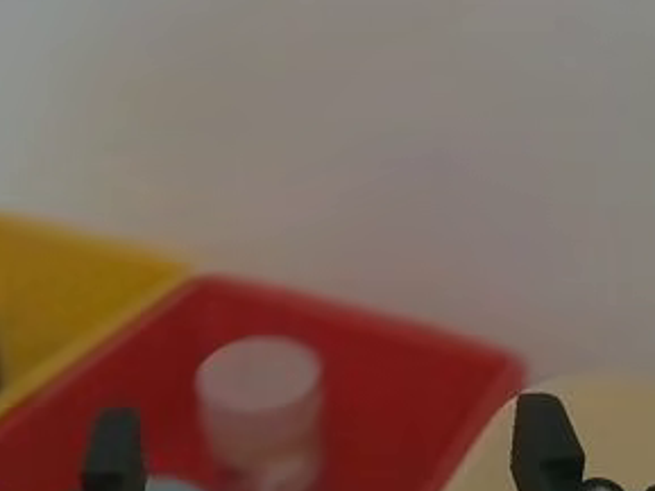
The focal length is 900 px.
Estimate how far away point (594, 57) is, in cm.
38.9
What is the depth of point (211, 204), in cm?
54.0
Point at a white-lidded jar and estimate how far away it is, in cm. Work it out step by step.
Position in the image: (257, 385)
Edges: (209, 442), (320, 442)
Span in the image = 320 - 209 = 111 px
True span ~ 4.5 cm
Distance = focal length * true span / span in the image = 900 * 4.5 / 111 = 36.5 cm
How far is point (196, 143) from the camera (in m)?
0.53
